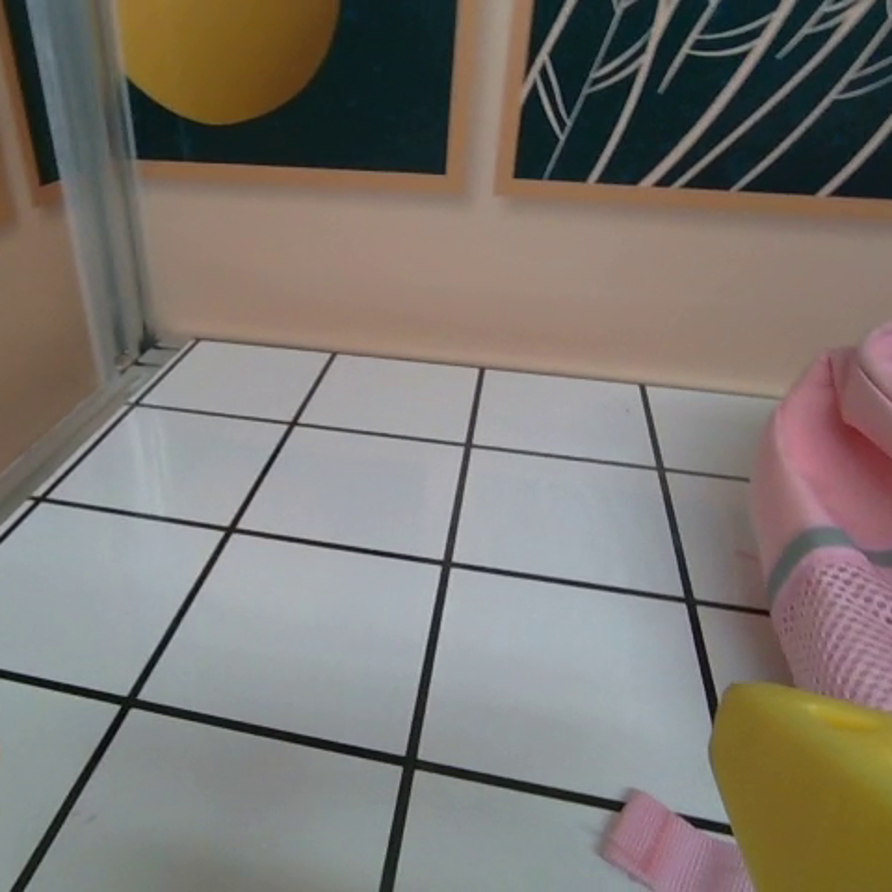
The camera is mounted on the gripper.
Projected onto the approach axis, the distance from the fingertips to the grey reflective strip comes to 0.125 m.
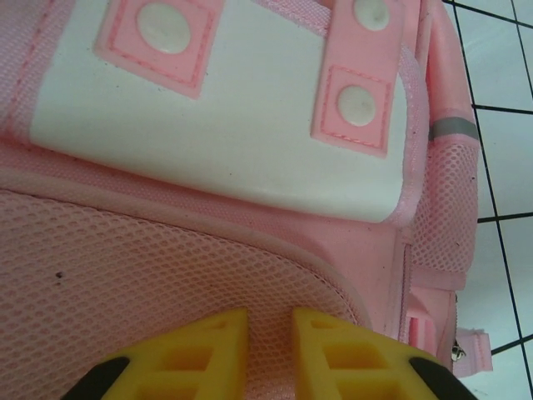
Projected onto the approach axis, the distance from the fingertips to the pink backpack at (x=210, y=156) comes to 0.012 m.
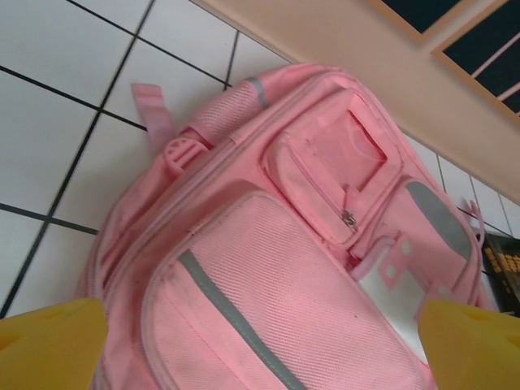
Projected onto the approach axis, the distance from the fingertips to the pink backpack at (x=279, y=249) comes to 0.125 m.
